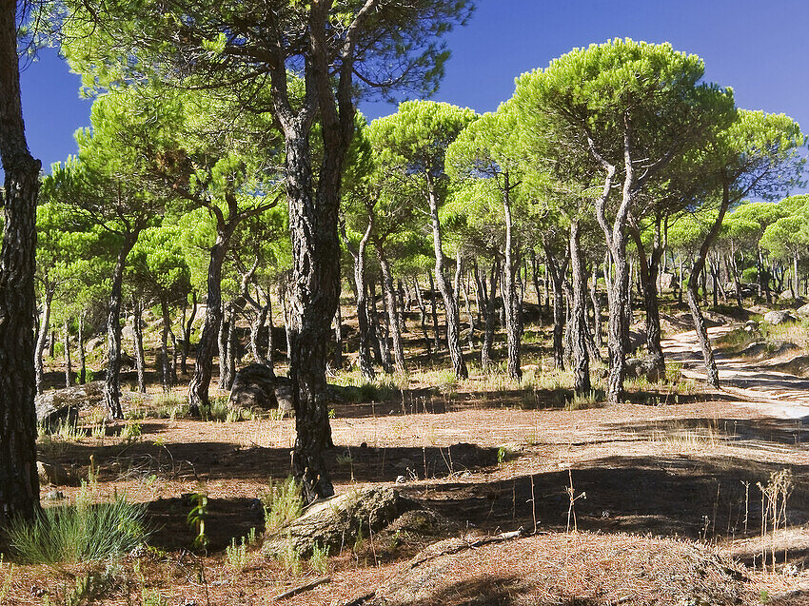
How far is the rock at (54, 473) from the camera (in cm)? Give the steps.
Edge pixels: (37, 474), (67, 474)
Real span ≈ 32.6 cm
Apparent span = 67 - 37 = 30 px
Focal length ≈ 590 px
Depth = focal length × real span / apparent span = 590 × 32.6 / 30 = 641.1 cm
